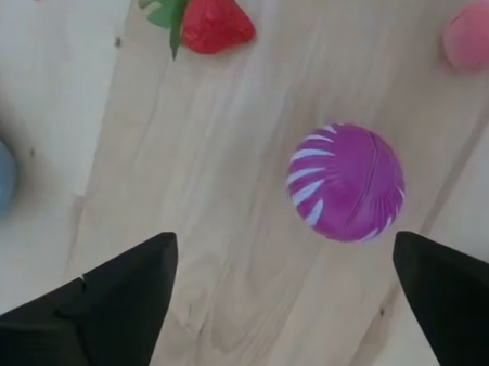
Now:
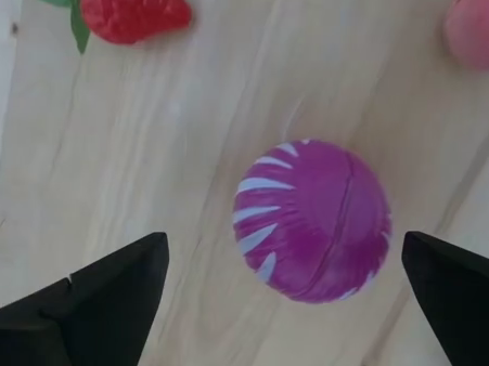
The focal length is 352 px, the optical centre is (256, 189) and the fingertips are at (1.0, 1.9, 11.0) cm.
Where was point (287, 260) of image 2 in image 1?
[330, 207]
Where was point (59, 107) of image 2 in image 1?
[148, 103]
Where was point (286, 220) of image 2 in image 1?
[329, 178]
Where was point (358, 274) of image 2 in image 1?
[381, 218]
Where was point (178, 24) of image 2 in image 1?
[245, 40]
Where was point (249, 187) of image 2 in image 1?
[302, 156]
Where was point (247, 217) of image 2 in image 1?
[300, 176]
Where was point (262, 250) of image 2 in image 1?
[312, 200]
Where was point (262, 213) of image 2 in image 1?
[312, 173]
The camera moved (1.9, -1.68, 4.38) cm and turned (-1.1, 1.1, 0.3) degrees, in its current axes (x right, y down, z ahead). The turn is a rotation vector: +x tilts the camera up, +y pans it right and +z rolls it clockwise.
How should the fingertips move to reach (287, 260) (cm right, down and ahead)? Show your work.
Same point in image 1: (330, 207)
Lens distortion: small
With the camera's turn undone = (330, 207) rotated by (1.1, -1.1, -0.3) degrees = (323, 200)
Shift in y = 200 - 260 = -60 px
Pixels from centre = 200 - 189 = 11 px
Depth = (focal length * move down - pixels from centre * move ahead) / shift = (352 * (-1.68) - 11 * 4.38) / (-60) = (-591.36 - 48.18) / (-60) = -639.54 / (-60) = 10.7 cm
Right of the camera = (x - centre x) * depth / focal length = (287 - 256) * 10.7 / 352 = 0.9 cm
Down from the camera = (y - centre y) * depth / focal length = (260 - 189) * 10.7 / 352 = 2.2 cm
From the fingertips = (right, down, depth) - fingertips = (0.9, 2.2, 10.7) - (1.0, 1.9, 11.0) = (-0.1, 0.3, -0.3) cm
Between the fingers? yes
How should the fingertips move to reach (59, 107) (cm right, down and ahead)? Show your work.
Same point in image 1: (148, 103)
Lens distortion: small
With the camera's turn undone = (148, 103) rotated by (1.1, -1.1, -0.3) degrees = (140, 96)
Shift in x = 140 - 59 = 81 px
Pixels from centre = 140 - 256 = -116 px
Depth = (focal length * move right - pixels from centre * move ahead) / shift = (352 * 1.9 - (-116) * 4.38) / 81 = (668.8 - (-508.08)) / 81 = 1176.88 / 81 = 14.5 cm
Right of the camera = (x - centre x) * depth / focal length = (59 - 256) * 14.5 / 352 = -8.1 cm
Down from the camera = (y - centre y) * depth / focal length = (107 - 189) * 14.5 / 352 = -3.4 cm
From the fingertips = (right, down, depth) - fingertips = (-8.1, -3.4, 14.5) - (1.0, 1.9, 11.0) = (-9.1, -5.3, 3.5) cm
Between the fingers? no
